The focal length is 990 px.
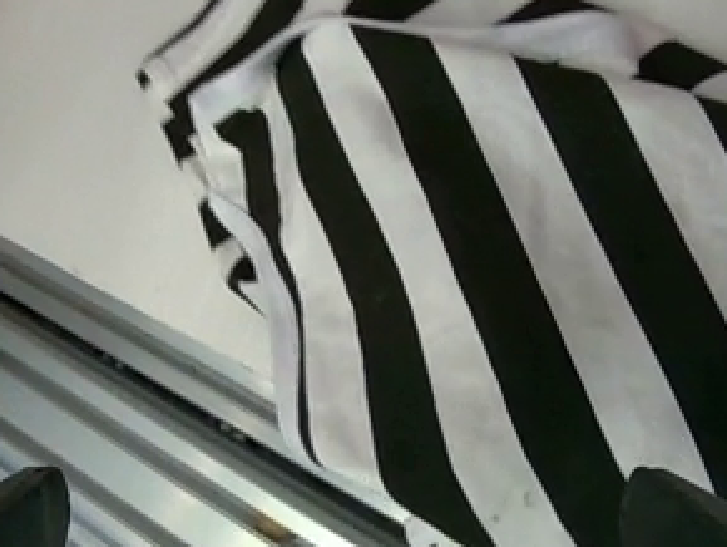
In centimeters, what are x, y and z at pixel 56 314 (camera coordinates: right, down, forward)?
(-14.1, 1.9, 45.1)

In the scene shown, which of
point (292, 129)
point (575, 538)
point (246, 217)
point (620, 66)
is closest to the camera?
point (575, 538)

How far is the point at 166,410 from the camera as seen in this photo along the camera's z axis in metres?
0.415

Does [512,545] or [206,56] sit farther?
[206,56]

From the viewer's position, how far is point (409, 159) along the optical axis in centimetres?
29.3

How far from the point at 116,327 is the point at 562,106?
23.5cm

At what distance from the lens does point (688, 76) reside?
0.293m

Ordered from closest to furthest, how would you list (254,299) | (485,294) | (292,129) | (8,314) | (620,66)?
1. (485,294)
2. (620,66)
3. (292,129)
4. (254,299)
5. (8,314)

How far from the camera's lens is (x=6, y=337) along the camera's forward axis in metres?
0.461

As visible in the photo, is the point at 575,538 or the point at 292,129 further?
the point at 292,129

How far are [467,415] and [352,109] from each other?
0.107 metres

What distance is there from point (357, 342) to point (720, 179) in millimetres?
108

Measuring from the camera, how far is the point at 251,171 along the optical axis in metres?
0.358

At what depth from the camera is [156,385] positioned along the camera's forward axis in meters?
0.419

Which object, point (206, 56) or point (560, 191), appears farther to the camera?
point (206, 56)

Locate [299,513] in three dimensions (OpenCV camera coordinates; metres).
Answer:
(-0.025, 0.092, 0.371)

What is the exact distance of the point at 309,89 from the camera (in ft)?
1.048

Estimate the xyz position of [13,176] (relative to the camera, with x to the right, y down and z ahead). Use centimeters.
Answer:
(-16.4, -4.5, 46.5)

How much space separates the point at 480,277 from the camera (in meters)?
0.270

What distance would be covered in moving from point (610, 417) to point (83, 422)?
0.871ft

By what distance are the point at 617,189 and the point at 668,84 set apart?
4.6 centimetres

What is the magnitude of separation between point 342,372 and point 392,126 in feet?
0.247

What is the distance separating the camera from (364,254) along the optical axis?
0.970 ft
